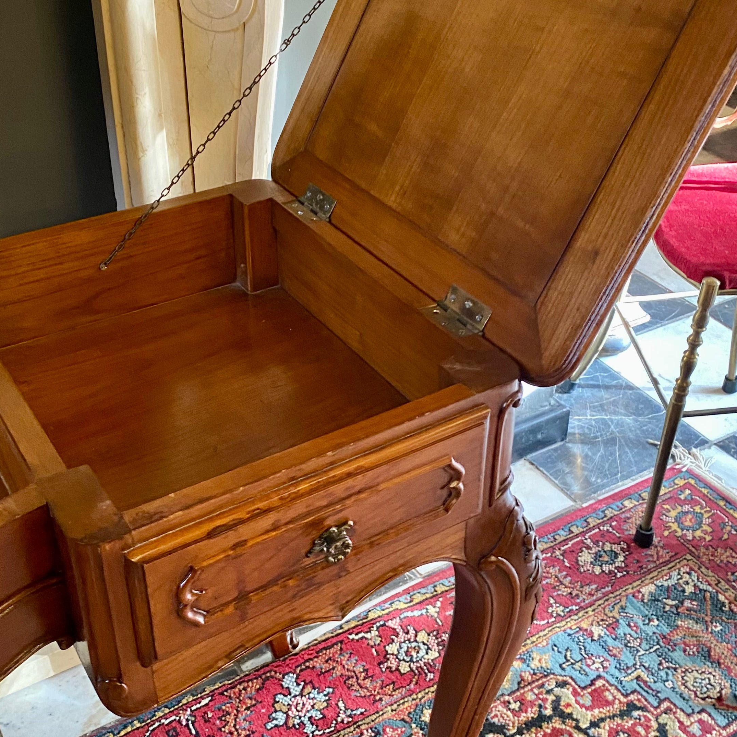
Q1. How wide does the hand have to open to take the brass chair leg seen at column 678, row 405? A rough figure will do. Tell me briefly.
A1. Approximately 2 cm.

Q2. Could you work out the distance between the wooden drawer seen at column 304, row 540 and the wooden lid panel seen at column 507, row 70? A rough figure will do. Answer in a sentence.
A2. My estimate is 43 cm.

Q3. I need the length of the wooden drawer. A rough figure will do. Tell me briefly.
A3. Maybe 29 cm.

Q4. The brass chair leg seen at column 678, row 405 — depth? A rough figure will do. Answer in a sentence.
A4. I'd say 182 cm.

